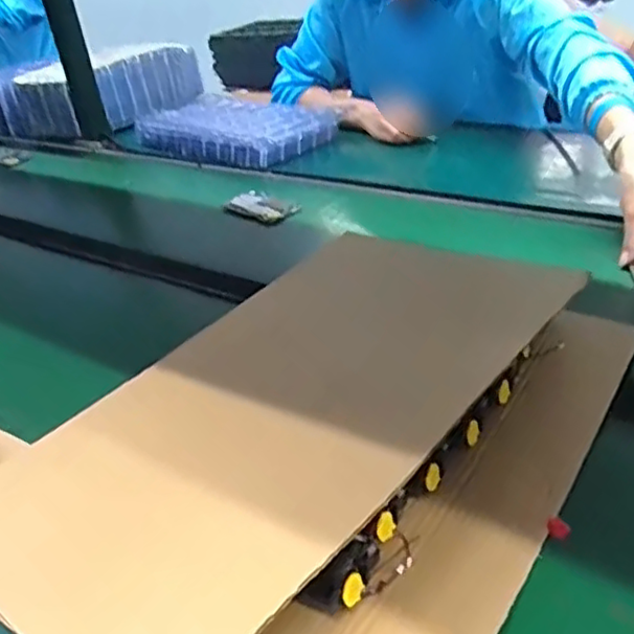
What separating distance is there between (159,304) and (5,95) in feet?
1.658

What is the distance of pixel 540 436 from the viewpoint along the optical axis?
0.544 metres

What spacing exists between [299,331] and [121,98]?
2.948 feet

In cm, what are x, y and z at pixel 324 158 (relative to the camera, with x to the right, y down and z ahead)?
(1.4, -28.7, 122.4)

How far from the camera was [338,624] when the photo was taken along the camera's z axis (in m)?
0.424

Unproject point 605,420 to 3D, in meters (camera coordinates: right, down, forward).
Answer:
(0.236, 0.084, 0.553)

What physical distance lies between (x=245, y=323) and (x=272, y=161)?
0.556 meters

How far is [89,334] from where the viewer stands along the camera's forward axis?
154.2 centimetres

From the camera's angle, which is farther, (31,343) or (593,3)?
(593,3)

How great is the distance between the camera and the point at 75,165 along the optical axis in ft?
4.514

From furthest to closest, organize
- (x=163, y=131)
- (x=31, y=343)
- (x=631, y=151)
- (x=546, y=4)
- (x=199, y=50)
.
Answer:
(x=199, y=50), (x=31, y=343), (x=163, y=131), (x=546, y=4), (x=631, y=151)

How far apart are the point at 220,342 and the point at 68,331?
1013 millimetres

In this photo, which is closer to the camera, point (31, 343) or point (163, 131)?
point (163, 131)

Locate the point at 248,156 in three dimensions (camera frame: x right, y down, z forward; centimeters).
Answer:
(-11.8, -27.5, 116.1)

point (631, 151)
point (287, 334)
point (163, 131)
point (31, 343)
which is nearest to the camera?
point (287, 334)

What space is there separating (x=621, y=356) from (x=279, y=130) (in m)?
0.698

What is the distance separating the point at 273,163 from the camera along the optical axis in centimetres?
114.6

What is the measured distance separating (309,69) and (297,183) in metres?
0.315

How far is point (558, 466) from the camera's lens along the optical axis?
1.704 ft

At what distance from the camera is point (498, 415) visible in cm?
56.4

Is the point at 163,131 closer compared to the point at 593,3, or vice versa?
the point at 163,131

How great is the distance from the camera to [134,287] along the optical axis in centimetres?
142.7

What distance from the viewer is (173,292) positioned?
1.448 meters
